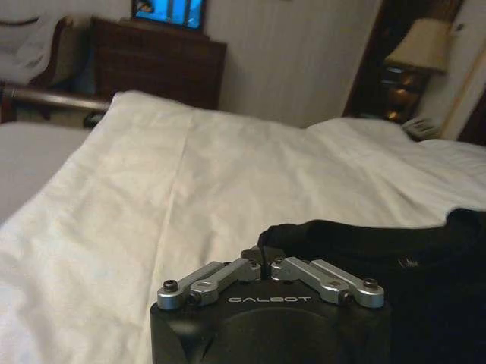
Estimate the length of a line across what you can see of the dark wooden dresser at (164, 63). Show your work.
Real size ≈ 112.5 cm
Endpoints: (94, 57), (223, 69)
Size in pixels = sqrt((223 - 94)^2 + (69 - 57)^2) = 130 px
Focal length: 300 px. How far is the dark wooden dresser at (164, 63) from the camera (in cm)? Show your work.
Distance = focal length * real size / size in pixels = 300 * 112.5 / 130 = 259.6 cm
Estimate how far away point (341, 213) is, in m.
0.820
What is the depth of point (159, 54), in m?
2.630
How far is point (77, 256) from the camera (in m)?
0.509
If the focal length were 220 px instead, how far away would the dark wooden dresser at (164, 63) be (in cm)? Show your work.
Distance = focal length * real size / size in pixels = 220 * 112.5 / 130 = 190.4 cm
